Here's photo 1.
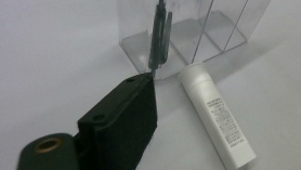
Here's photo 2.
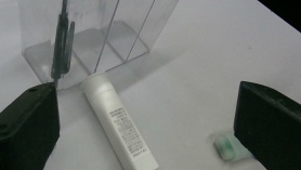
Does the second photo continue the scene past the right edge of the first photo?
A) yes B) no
A
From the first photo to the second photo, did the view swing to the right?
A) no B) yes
B
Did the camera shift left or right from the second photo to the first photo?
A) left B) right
A
